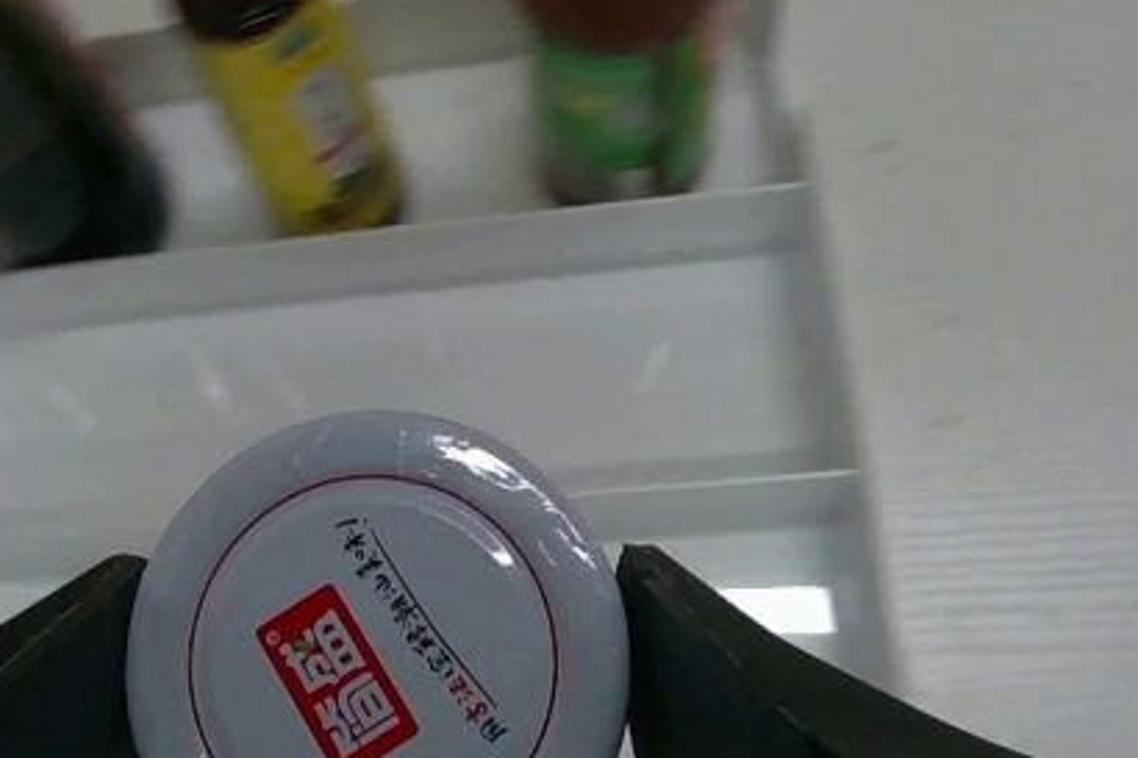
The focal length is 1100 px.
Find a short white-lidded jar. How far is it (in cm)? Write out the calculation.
Pixel: (373, 662)
Edge pixels: (129, 671), (625, 671)
Apparent size = 625 − 129 = 496 px
Physical size ≈ 5.5 cm
Depth = focal length × physical size / apparent size = 1100 × 5.5 / 496 = 12.2 cm
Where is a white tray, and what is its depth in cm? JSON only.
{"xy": [364, 262], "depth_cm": 32.9}
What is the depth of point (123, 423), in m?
0.336
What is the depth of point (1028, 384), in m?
0.294
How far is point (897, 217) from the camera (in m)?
0.316
